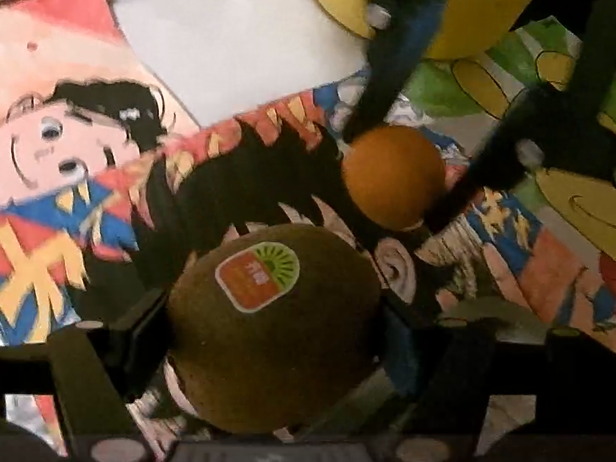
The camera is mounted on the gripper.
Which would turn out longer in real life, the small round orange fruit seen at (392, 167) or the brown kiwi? brown kiwi
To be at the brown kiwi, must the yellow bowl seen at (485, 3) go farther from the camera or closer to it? closer
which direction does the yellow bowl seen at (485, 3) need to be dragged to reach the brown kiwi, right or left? left
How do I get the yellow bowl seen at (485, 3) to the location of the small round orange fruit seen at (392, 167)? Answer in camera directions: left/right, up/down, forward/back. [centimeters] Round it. left: 10; down: 11; back: 14
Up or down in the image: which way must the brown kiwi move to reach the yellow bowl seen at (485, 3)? up
